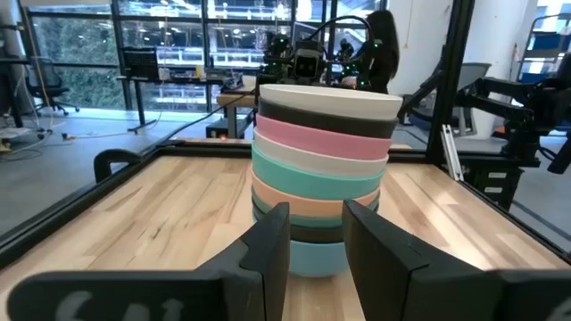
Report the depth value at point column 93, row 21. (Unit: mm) about 4601 mm
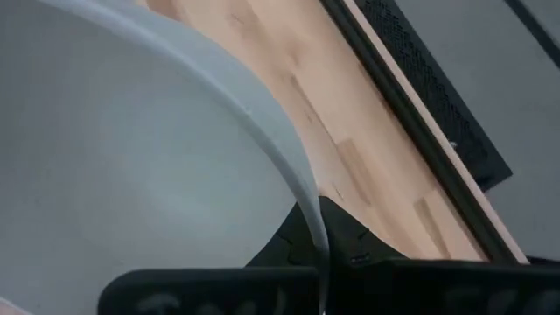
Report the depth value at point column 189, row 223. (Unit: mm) about 164 mm
